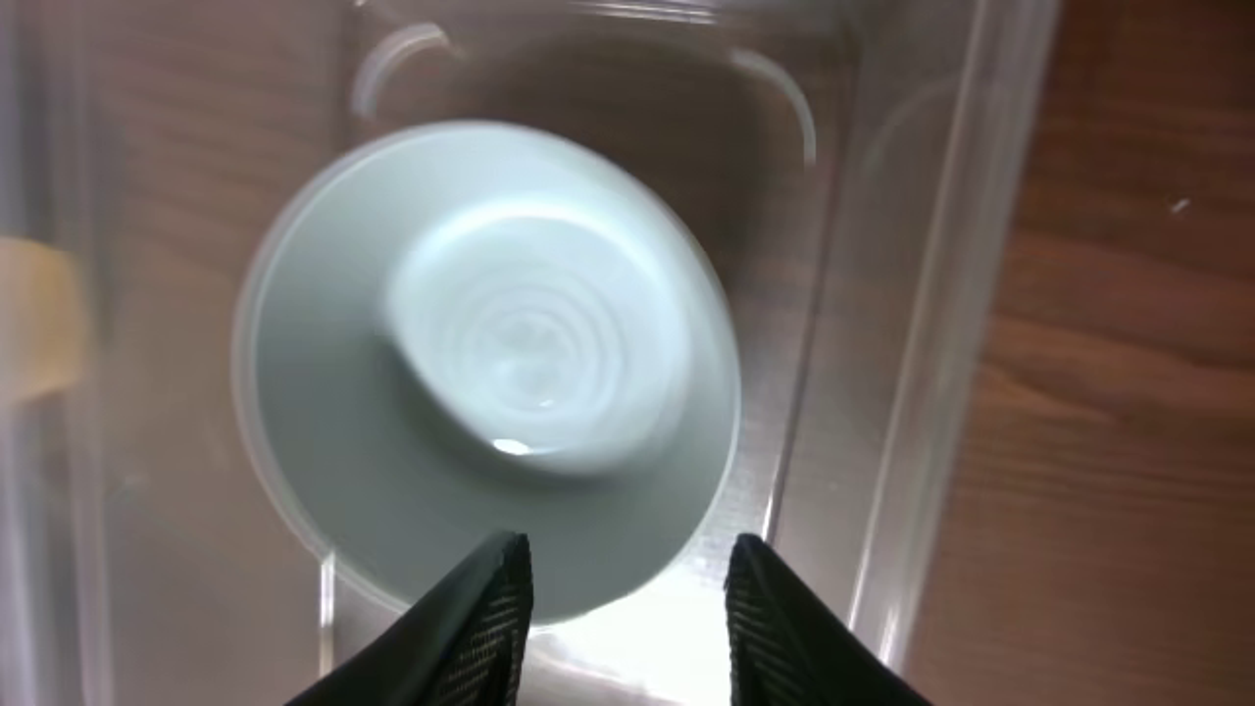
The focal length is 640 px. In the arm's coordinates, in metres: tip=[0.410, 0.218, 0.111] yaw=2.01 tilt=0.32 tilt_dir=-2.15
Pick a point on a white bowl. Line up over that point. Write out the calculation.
White bowl: at (485, 342)
Where the gripper would land: (674, 432)
Error right in the picture ≈ -0.057 m
Error up in the picture ≈ 0.021 m
Picture right, in the arm's axes = (cos(yaw), sin(yaw)) = (cos(2.01), sin(2.01)) = (-0.425, 0.905)
Picture up, in the arm's axes = (-sin(yaw), cos(yaw)) = (-0.905, -0.425)
Move = error right × picture right + error up × picture up = -0.057 × (-0.425, 0.905) + 0.021 × (-0.905, -0.425) = (0.005, -0.061) m
Target = tip + move = (0.410, 0.218) + (0.005, -0.061) = (0.415, 0.157) m
Length of the move = √(0.005² + (-0.061)²) = 0.061 m
Lined up already (within 0.02 m)? 0.061 ≥ 0.02, so no
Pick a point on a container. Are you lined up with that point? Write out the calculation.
Container: at (816, 120)
Where the gripper would land: (674, 432)
Error right in the picture ≈ 0.036 m
Error up in the picture ≈ 0.087 m
Picture right, in the arm's axes = (cos(yaw), sin(yaw)) = (cos(2.01), sin(2.01)) = (-0.425, 0.905)
Picture up, in the arm's axes = (-sin(yaw), cos(yaw)) = (-0.905, -0.425)
Move = error right × picture right + error up × picture up = 0.036 × (-0.425, 0.905) + 0.087 × (-0.905, -0.425) = (-0.094, -0.004) m
Target = tip + move = (0.410, 0.218) + (-0.094, -0.004) = (0.316, 0.214) m
Length of the move = √((-0.094)² + (-0.004)²) = 0.094 m
Lined up (within 0.02 m)? 0.094 ≥ 0.02, so no
